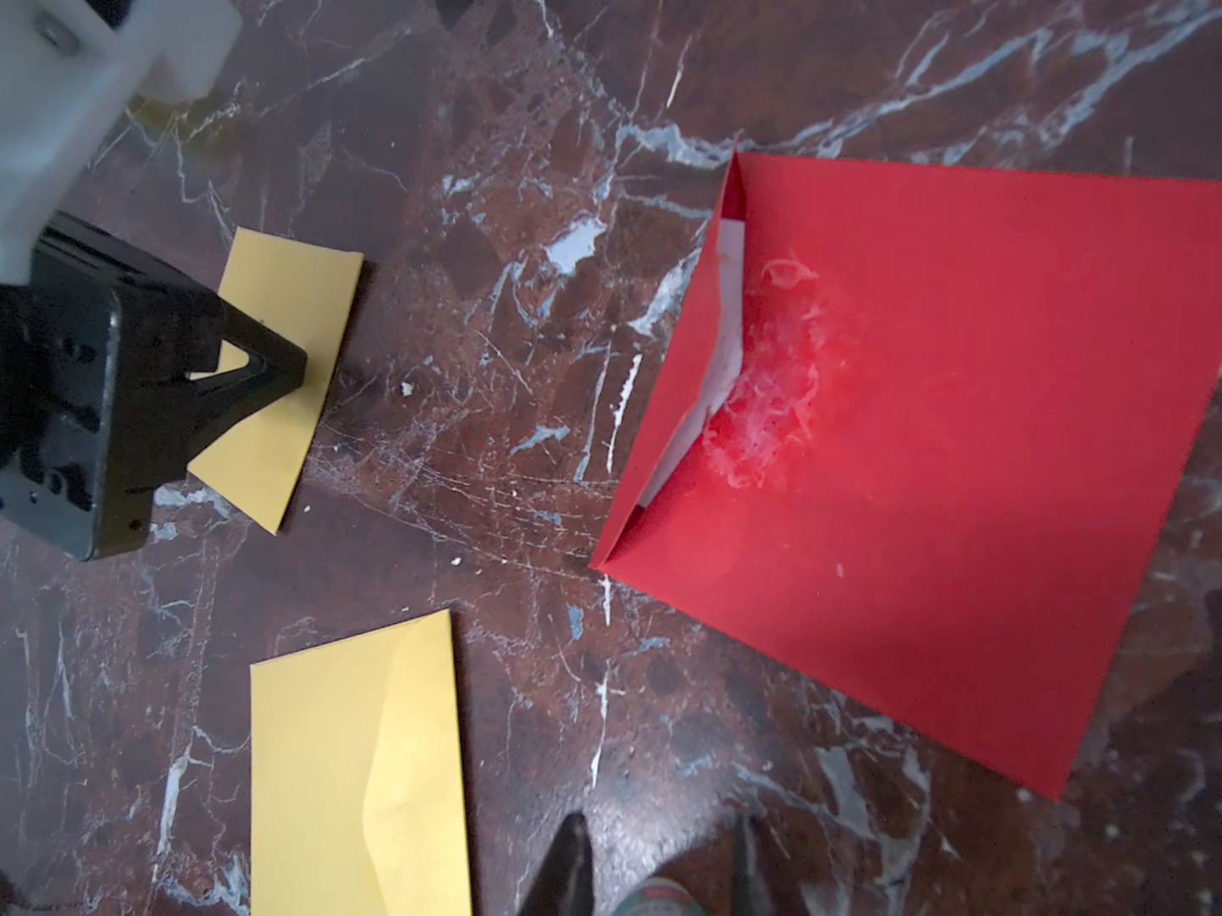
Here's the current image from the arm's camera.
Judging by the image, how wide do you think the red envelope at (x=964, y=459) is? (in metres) I'd estimate 0.109 m.
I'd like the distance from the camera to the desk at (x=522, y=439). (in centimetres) It's about 17.7 cm away.
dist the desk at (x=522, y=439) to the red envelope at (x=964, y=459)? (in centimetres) Straight line: 12.1 cm.
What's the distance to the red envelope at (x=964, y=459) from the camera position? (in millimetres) It's 117 mm away.
